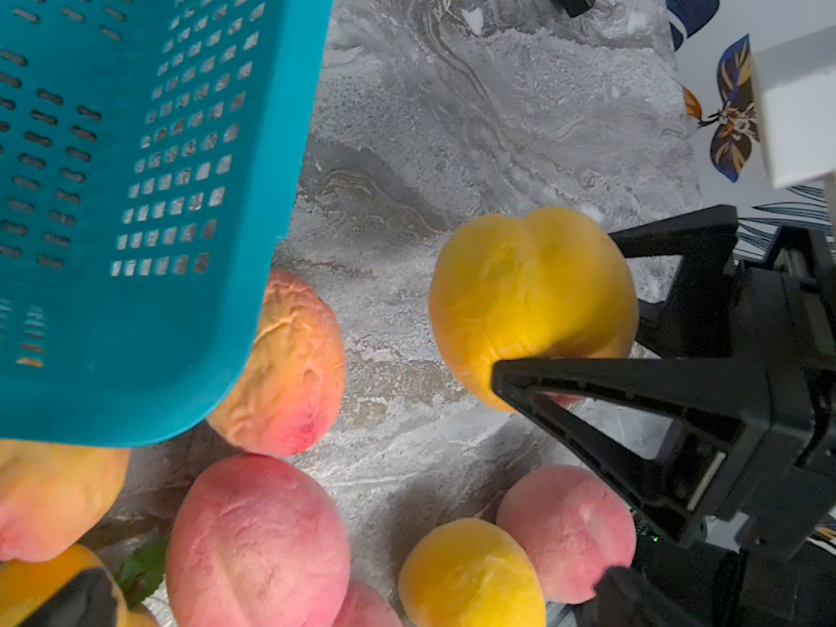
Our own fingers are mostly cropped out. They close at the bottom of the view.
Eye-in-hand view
In a straight line, how far is the basket at 283,192 from the fingertips? Reply in plain English.
Answer:
My estimate: 10.8 centimeters.
